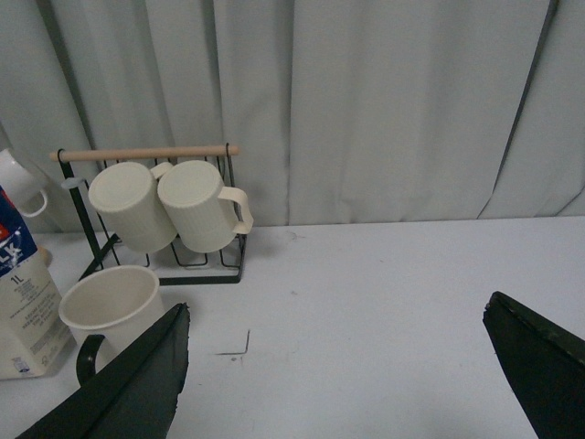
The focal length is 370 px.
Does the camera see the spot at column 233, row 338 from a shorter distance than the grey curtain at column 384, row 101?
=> Yes.
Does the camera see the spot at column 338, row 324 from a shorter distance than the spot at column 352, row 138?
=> Yes.
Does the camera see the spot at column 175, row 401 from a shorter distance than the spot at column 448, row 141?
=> Yes.
